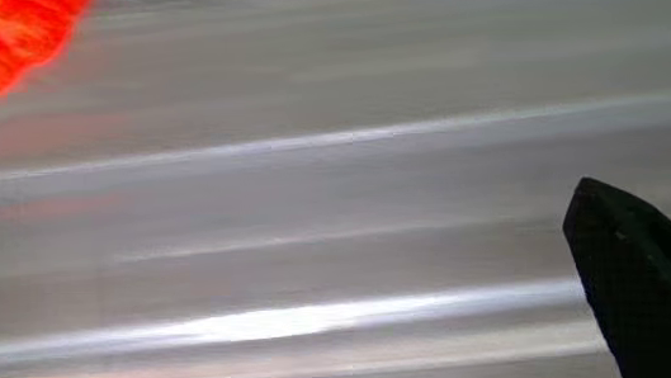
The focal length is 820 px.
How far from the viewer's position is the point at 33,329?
0.852 feet

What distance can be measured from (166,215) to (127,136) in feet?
0.100

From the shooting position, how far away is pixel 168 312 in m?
0.264

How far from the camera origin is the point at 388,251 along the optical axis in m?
0.273

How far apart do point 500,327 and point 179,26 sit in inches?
5.76

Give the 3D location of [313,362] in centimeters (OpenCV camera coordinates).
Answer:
(-0.8, 5.7, 26.6)

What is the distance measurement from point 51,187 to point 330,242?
0.096m

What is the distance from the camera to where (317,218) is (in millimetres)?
273

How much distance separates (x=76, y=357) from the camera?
0.260 metres

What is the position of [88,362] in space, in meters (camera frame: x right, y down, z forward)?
(-0.082, 0.058, 0.260)

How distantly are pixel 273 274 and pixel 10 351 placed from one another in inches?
3.62

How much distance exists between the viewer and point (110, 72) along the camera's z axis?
0.274m

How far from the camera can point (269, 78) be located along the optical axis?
0.280 meters

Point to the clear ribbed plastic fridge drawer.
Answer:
(343,326)

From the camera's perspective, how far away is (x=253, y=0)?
0.283 meters
